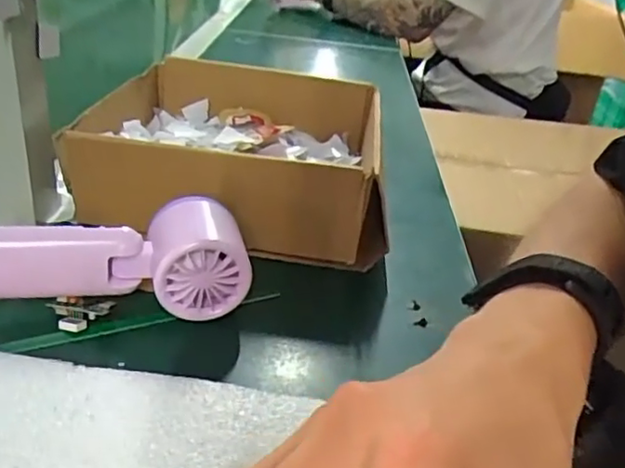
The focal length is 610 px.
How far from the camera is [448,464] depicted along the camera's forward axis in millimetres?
155

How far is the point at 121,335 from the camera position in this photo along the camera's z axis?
0.334 metres

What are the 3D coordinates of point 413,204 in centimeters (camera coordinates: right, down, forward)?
(8.3, -2.4, 50.5)

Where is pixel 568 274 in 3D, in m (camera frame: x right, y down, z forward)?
(0.106, 0.017, 0.259)

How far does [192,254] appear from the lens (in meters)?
0.326

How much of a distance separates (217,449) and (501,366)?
0.420 ft

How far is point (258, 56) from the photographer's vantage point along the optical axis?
989mm

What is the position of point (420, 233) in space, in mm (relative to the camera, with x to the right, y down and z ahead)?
(82, 0, 469)

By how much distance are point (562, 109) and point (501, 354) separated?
1.180 metres

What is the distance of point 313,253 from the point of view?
410 millimetres

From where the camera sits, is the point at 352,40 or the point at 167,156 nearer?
the point at 167,156

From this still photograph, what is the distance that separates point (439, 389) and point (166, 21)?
8.144 ft

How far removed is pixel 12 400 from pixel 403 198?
0.338 metres

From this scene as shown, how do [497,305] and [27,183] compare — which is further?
[27,183]

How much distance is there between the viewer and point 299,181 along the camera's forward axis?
1.252 ft

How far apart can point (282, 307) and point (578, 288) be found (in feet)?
0.575

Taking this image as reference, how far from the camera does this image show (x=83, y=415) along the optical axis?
0.879 ft

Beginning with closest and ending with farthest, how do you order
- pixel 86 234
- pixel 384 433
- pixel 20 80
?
1. pixel 384 433
2. pixel 86 234
3. pixel 20 80

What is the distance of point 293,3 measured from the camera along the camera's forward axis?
1.219m

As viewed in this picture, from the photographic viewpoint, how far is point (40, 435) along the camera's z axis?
257 millimetres

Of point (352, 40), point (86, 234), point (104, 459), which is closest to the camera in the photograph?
point (104, 459)

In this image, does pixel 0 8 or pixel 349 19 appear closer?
pixel 0 8

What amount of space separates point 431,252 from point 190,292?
0.623 feet
